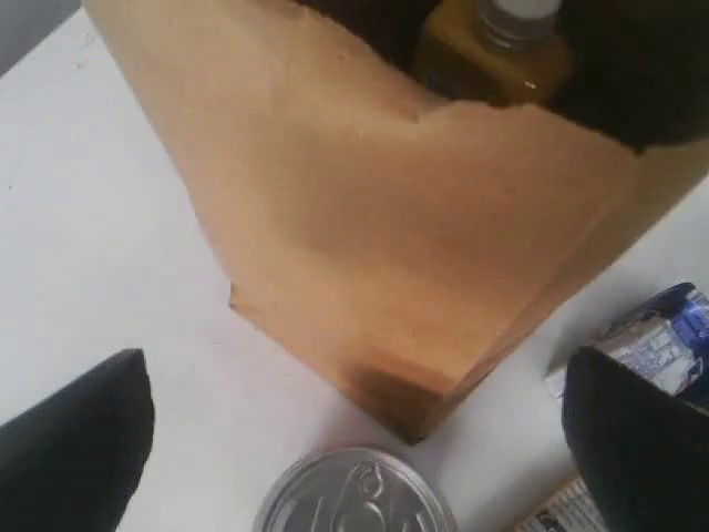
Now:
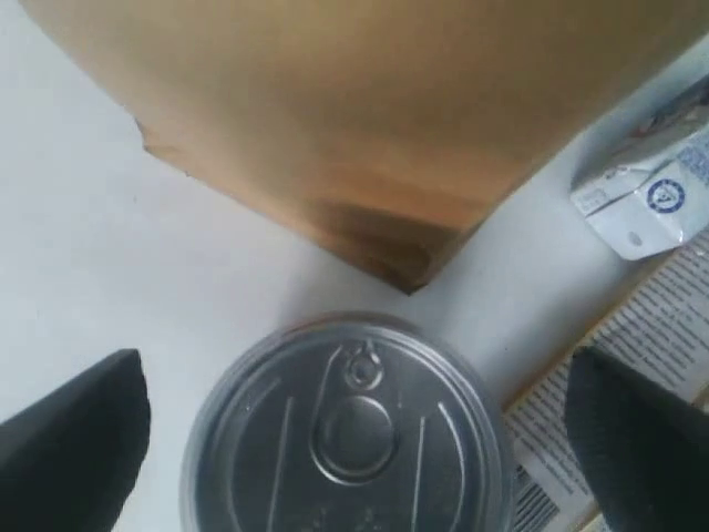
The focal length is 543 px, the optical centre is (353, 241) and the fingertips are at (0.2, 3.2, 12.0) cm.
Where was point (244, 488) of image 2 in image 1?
out of view
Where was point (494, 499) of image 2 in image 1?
out of view
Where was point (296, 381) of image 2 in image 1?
[325, 486]
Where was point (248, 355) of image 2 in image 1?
[297, 464]
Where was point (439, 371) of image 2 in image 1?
[418, 490]
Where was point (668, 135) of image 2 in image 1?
[615, 342]
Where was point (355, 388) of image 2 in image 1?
[363, 495]
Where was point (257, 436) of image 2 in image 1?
[297, 523]
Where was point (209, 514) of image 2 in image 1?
out of view
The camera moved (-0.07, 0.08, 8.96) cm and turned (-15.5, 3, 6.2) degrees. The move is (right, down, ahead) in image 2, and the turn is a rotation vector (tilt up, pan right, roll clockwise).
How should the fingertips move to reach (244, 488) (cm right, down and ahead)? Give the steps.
Same point in image 1: out of view, so can't triangulate
Estimated depth: about 12.7 cm
Right of the camera = (x - centre x) * depth / focal length = (244 - 353) * 12.7 / 543 = -2.5 cm
Down from the camera = (y - centre y) * depth / focal length = (488 - 241) * 12.7 / 543 = 5.8 cm
From the fingertips = (right, down, depth) - fingertips = (-2.5, 5.8, 12.7) - (0.2, 3.2, 12.0) = (-2.7, 2.6, 0.7) cm
Between the fingers? no
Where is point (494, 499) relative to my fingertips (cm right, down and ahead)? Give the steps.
Same point in image 1: out of view, so can't triangulate
Estimated depth: about 13.1 cm
Right of the camera = (x - centre x) * depth / focal length = (494 - 353) * 13.1 / 543 = 3.4 cm
Down from the camera = (y - centre y) * depth / focal length = (499 - 241) * 13.1 / 543 = 6.2 cm
From the fingertips = (right, down, depth) - fingertips = (3.4, 6.2, 13.1) - (0.2, 3.2, 12.0) = (3.2, 3.0, 1.1) cm
Between the fingers? no
